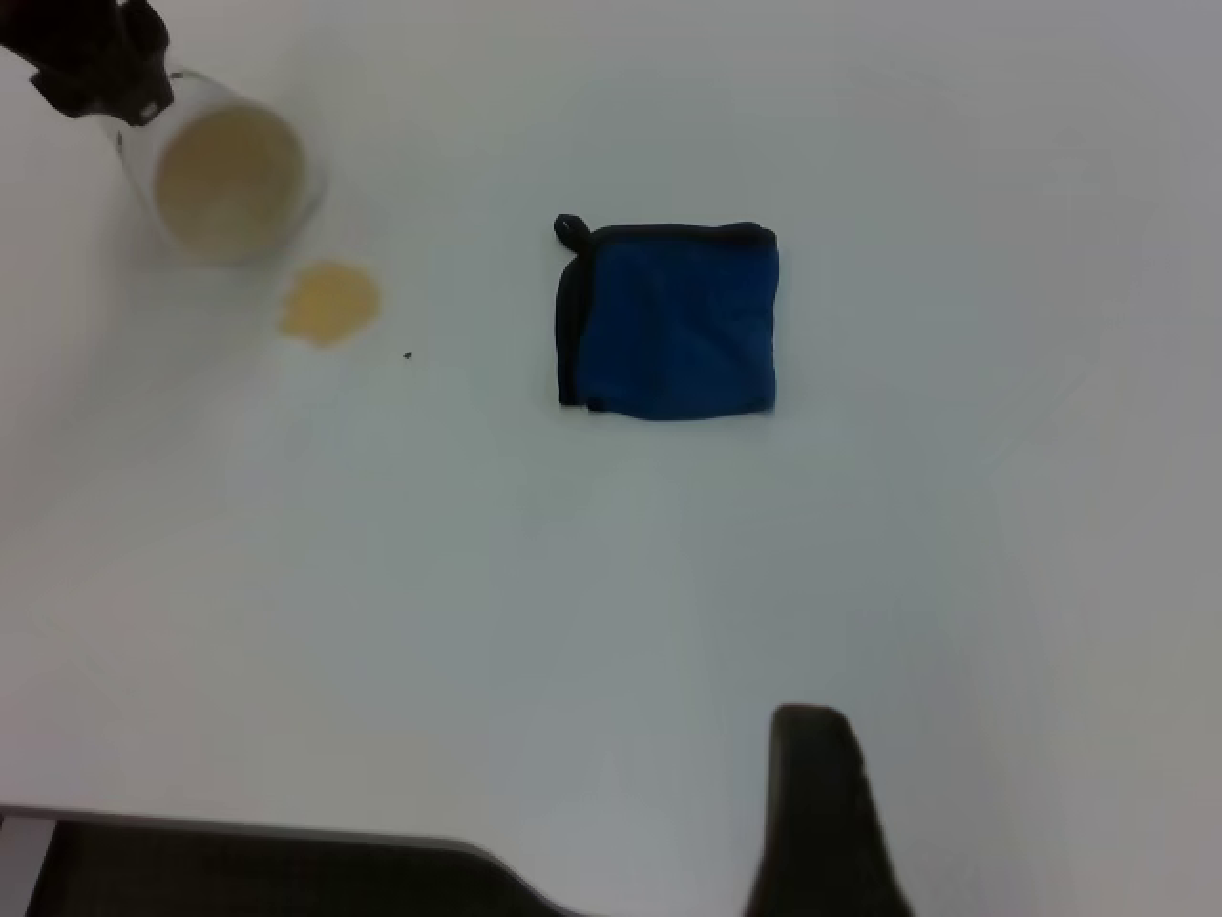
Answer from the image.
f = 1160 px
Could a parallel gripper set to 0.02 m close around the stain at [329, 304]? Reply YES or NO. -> NO
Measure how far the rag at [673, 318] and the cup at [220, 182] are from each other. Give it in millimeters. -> 251 mm
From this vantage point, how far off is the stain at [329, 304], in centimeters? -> 60.7 cm
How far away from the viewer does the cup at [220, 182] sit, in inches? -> 24.3 in
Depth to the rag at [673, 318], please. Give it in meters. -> 0.578 m
